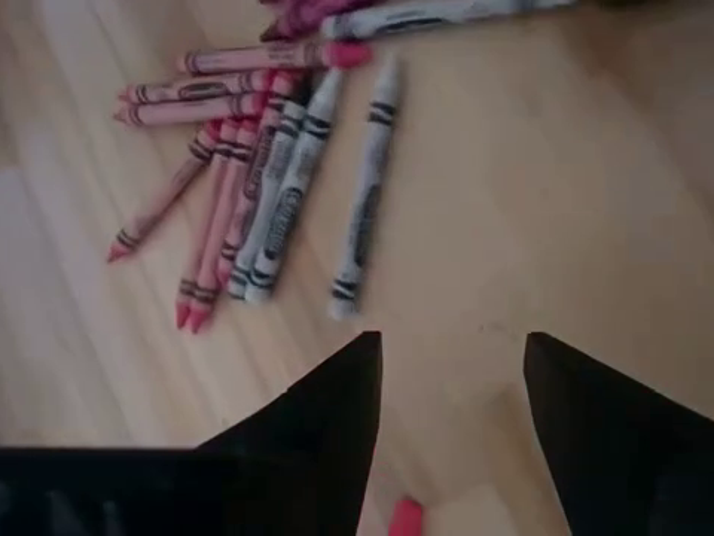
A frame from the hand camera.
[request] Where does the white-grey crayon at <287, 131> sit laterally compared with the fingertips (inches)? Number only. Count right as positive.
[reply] -2.3
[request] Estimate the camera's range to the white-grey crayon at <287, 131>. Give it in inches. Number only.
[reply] 7.0
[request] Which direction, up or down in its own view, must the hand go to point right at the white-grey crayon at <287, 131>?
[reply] up
